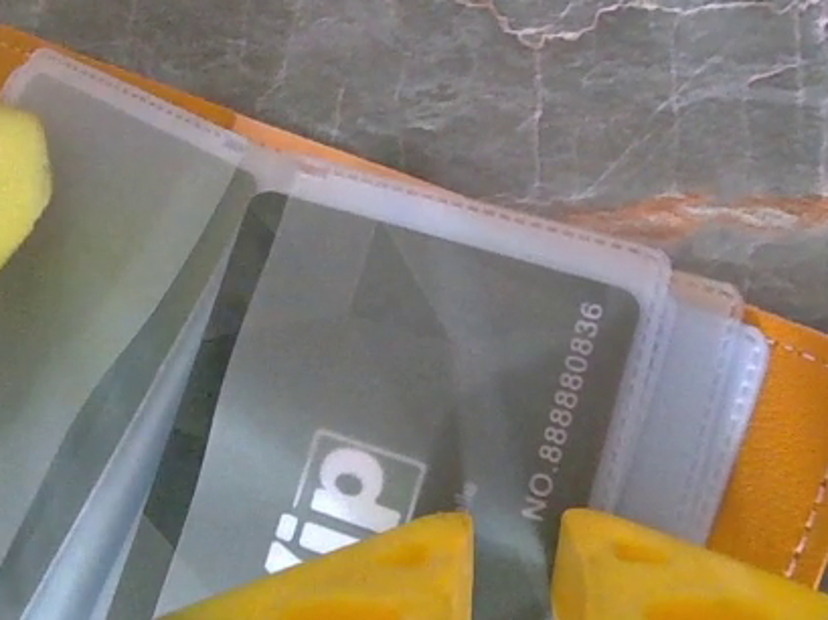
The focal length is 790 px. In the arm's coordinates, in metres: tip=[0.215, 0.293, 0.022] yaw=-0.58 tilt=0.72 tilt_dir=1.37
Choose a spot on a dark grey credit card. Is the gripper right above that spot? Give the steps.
Dark grey credit card: pixel (452, 361)
Going straight down, the gripper lands at: (524, 550)
Offset right in the picture ≈ -0.009 m
Offset up in the picture ≈ 0.023 m
Picture right, in the arm's axes = (cos(yaw), sin(yaw)) = (cos(-0.58), sin(-0.58)) = (0.836, -0.548)
Picture up, in the arm's axes = (-sin(yaw), cos(yaw)) = (0.548, 0.836)
Move = offset right × picture right + offset up × picture up = -0.009 × (0.836, -0.548) + 0.023 × (0.548, 0.836) = (0.005, 0.024) m
Target = tip + move = (0.215, 0.293) + (0.005, 0.024) = (0.220, 0.317) m
Distance to move = √(0.005² + 0.024²) = 0.025 m
Lined up (within 0.02 m)? 0.025 ≥ 0.02, so no
